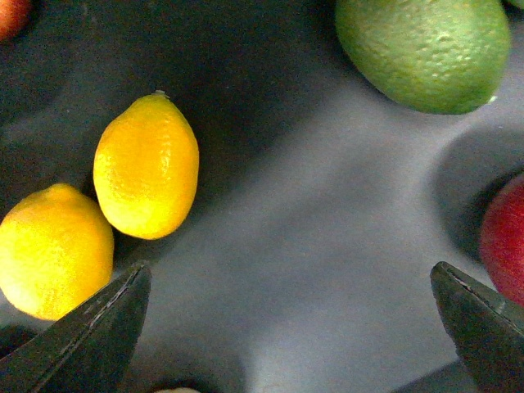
[request] Suppose the picture is spun 180°: on which side of the green fruit at [422, 48] does the lemon at [146, 165] land, left or right?
[reply] right
[request] Turn the picture a quarter turn counterclockwise: would the lemon at [146, 165] be below or above the red fruit at [505, 237]?
[reply] below
[request] If the items were numbered upward starting from the bottom of the picture, which of the green fruit at [422, 48] or the red fruit at [505, 237] gets the smaller number?
[reply] the red fruit
[request] After a quarter turn clockwise of the image, which of the lemon at [146, 165] or the red fruit at [505, 237] lies closer to the left edge?
[reply] the red fruit
[request] With left and right reversed by mistake, which of the green fruit at [422, 48] or the red fruit at [505, 237] would be picked as 'the one on the left'?
[reply] the red fruit
